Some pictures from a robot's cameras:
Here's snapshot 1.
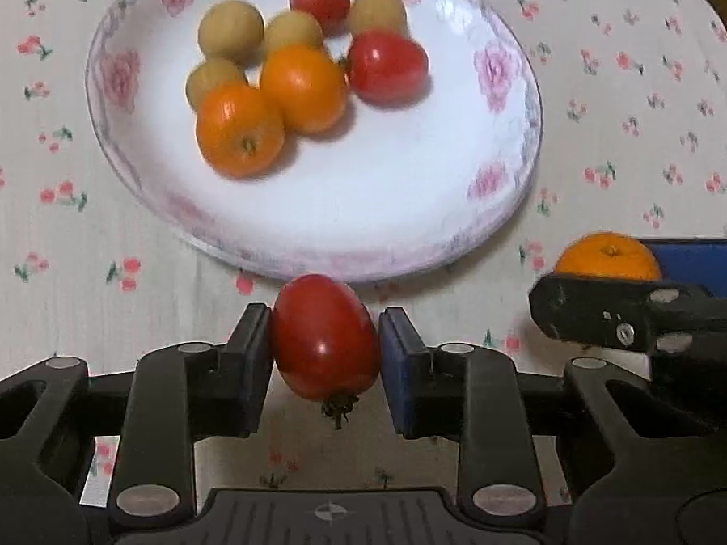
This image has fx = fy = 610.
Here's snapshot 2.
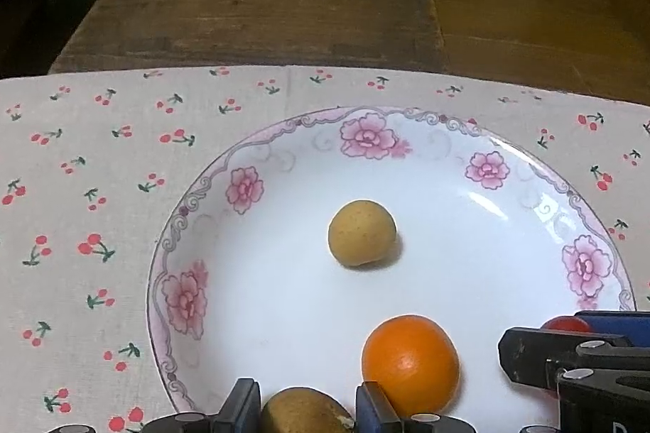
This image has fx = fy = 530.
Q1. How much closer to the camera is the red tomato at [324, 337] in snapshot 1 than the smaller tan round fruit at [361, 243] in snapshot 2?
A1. 6.0 cm

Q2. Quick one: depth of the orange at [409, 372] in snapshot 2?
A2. 16.8 cm

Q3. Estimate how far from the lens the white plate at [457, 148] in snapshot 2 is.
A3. 23.8 cm

